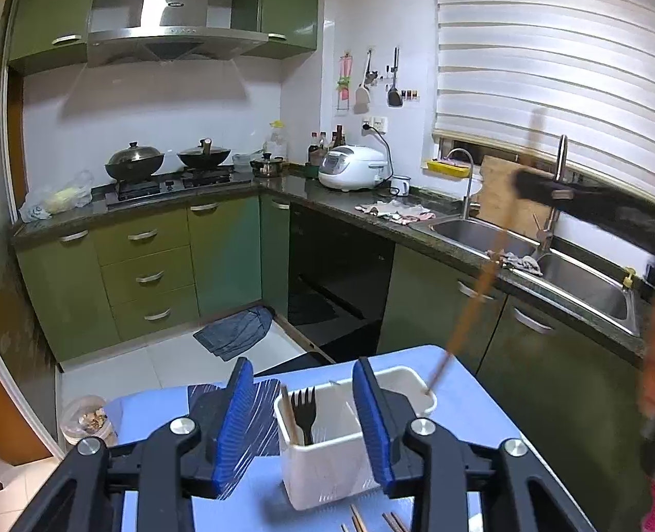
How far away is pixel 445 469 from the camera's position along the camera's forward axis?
61 mm

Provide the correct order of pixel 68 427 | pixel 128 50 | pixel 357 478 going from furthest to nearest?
pixel 128 50, pixel 68 427, pixel 357 478

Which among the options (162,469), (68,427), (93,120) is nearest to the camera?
(162,469)

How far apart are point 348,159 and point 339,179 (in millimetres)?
106

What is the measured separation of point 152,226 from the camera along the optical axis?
1.29 metres

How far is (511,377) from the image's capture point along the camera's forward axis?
0.75 meters

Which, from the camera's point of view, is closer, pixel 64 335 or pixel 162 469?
pixel 162 469

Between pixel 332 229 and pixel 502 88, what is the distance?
1030mm

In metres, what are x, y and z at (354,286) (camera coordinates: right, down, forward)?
(0.103, 0.078, 1.223)

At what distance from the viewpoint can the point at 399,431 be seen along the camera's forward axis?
3.17 inches

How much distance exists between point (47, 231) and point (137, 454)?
4.767 feet

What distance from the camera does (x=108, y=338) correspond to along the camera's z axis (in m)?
1.32

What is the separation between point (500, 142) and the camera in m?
1.20

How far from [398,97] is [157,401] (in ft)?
5.39

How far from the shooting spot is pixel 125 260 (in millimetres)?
1259

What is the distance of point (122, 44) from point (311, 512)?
1.78 m

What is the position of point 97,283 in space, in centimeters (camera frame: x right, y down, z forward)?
(-106.5, 6.2, 119.2)

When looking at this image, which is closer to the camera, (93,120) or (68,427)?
(68,427)

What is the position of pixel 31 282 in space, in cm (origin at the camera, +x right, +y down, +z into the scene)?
(-131.3, 4.4, 95.1)

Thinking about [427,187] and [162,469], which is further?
[427,187]

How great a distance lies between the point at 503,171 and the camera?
3.818 feet

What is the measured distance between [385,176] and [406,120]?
0.32 metres

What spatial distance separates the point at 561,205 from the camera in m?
0.14
